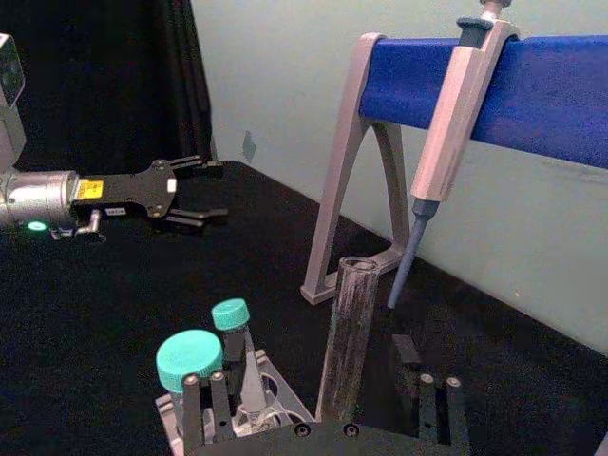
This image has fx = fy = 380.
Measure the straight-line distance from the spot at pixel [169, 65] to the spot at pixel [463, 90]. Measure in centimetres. ~83.5cm
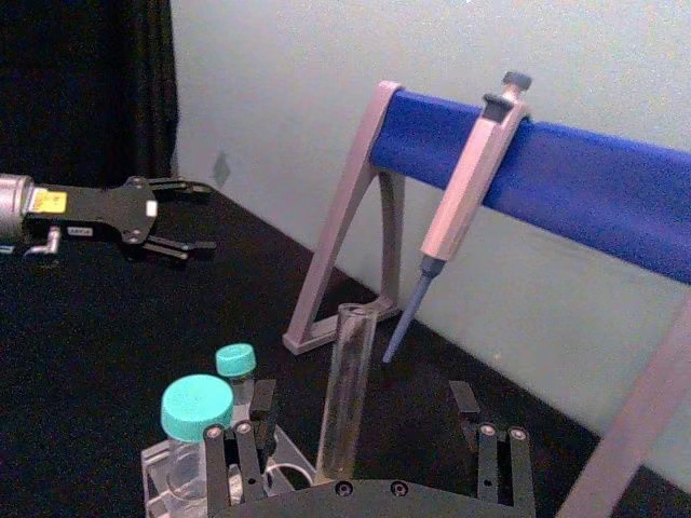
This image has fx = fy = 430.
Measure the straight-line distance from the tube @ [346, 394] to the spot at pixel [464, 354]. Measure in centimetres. ~32.5cm
